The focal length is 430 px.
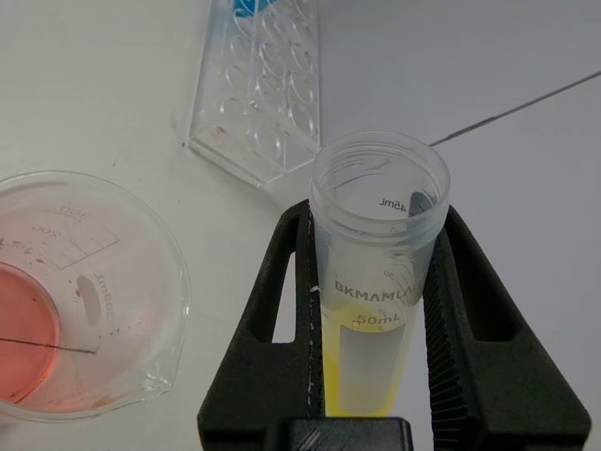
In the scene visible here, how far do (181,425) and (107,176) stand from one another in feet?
0.53

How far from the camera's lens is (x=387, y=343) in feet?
0.40

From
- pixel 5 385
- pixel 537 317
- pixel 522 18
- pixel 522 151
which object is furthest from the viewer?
pixel 522 18

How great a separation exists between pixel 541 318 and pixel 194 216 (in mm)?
263

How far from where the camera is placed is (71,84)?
280 mm

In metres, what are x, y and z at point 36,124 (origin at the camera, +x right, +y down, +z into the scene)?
(-0.150, -0.058, 0.254)

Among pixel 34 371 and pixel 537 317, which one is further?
pixel 537 317

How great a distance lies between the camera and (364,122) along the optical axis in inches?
18.71

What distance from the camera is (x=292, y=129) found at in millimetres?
457

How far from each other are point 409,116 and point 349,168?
1.146 feet

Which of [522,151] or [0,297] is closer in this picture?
[0,297]

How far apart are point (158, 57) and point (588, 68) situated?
0.35 metres

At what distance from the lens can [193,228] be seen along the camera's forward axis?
32.3cm

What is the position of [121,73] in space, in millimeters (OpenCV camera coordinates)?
(-127, -108, 314)

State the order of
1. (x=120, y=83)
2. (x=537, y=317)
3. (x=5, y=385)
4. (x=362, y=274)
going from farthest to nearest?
1. (x=120, y=83)
2. (x=537, y=317)
3. (x=5, y=385)
4. (x=362, y=274)

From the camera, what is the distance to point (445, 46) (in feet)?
1.46

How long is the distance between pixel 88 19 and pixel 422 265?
30.8 centimetres

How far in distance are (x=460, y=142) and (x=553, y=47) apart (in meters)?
0.11

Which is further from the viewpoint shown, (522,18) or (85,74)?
(522,18)

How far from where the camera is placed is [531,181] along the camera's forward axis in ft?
1.09

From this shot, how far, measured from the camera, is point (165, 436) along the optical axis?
0.26m

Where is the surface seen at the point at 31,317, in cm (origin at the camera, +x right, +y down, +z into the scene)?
(-13.3, 4.6, 22.0)

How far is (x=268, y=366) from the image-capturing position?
80mm
